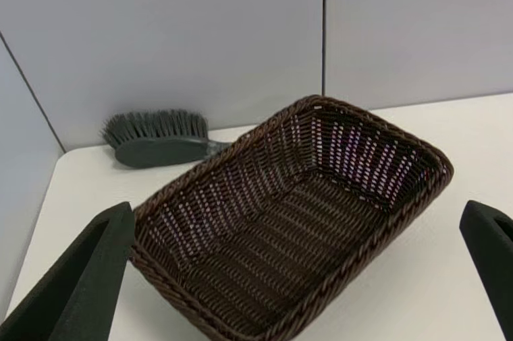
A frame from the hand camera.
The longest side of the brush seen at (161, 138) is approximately 5.9 in.
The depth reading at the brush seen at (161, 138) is 23.4 in.
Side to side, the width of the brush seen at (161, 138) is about 3.4 in.
